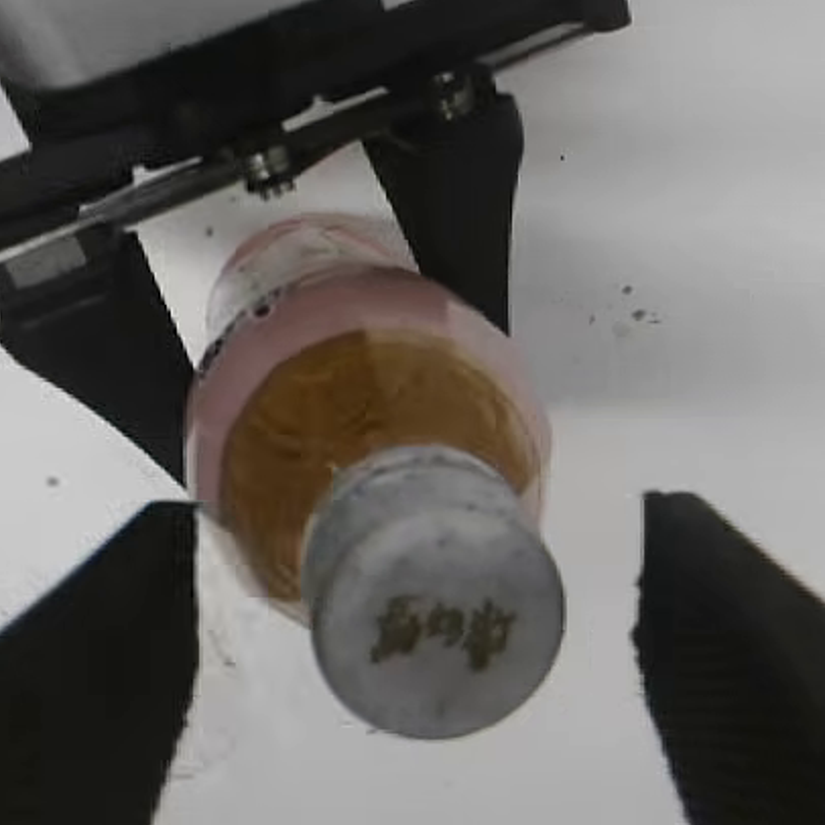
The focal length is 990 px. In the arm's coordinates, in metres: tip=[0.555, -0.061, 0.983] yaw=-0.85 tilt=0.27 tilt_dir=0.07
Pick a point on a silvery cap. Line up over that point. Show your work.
Silvery cap: pixel (435, 618)
Going straight down, the gripper lands at: (426, 573)
Error right in the picture ≈ -0.001 m
Error up in the picture ≈ -0.001 m
Picture right, in the arm's axes = (cos(yaw), sin(yaw)) = (cos(-0.85), sin(-0.85)) = (0.660, -0.751)
Picture up, in the arm's axes = (-sin(yaw), cos(yaw)) = (0.751, 0.660)
Move = error right · picture right + error up · picture up = -0.001 · (0.660, -0.751) + (-0.001) · (0.751, 0.660) = (-0.001, 0.000) m
Target = tip + move = (0.555, -0.061) + (-0.001, 0.000) = (0.554, -0.061) m
Length of the move = √((-0.001)² + 0.000²) = 0.001 m
Lined up before moving (within 0.02 m)? 0.001 < 0.02, so yes
